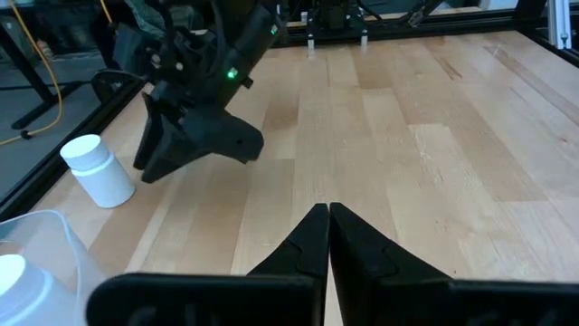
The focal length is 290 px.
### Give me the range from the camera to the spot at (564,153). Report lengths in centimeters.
30.6 centimeters

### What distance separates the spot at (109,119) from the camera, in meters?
0.439 meters

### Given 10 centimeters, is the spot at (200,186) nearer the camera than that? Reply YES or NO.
NO

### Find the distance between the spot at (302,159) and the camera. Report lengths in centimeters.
33.6 centimeters

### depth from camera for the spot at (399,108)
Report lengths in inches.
15.7 inches

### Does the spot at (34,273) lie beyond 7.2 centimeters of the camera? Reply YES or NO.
YES

